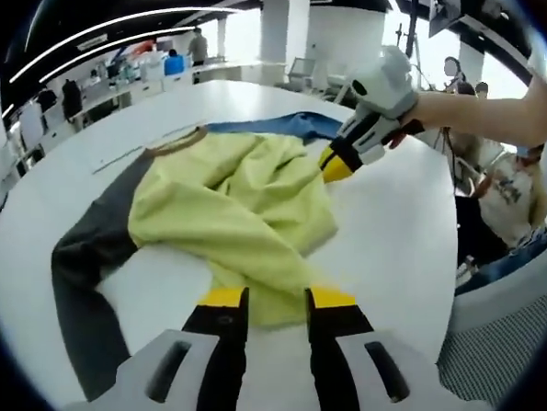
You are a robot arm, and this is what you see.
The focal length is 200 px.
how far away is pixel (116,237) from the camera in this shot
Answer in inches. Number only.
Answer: 7
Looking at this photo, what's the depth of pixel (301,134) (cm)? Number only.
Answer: 36
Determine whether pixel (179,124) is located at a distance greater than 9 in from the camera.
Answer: yes
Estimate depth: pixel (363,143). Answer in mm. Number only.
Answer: 212
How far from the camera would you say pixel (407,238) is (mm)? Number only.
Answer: 197
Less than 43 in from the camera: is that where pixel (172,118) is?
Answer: yes
